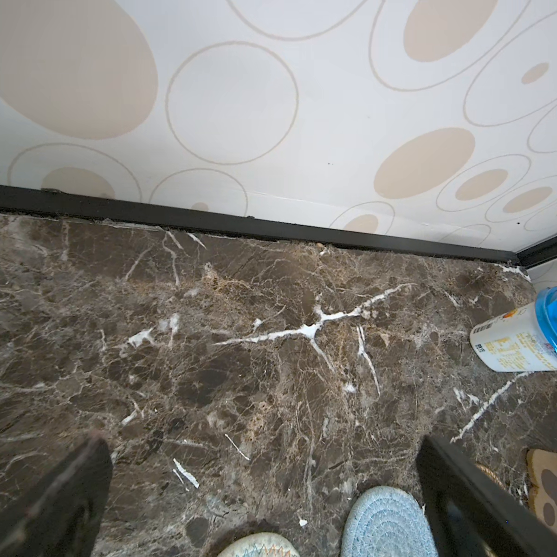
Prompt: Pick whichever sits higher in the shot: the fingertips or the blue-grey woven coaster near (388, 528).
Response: the fingertips

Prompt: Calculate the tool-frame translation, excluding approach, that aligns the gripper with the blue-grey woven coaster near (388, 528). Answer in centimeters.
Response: 10.8 centimeters to the right, then 21.8 centimeters down

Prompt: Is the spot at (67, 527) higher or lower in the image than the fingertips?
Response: lower

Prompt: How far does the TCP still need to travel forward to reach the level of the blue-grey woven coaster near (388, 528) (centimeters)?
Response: 8.8 centimeters

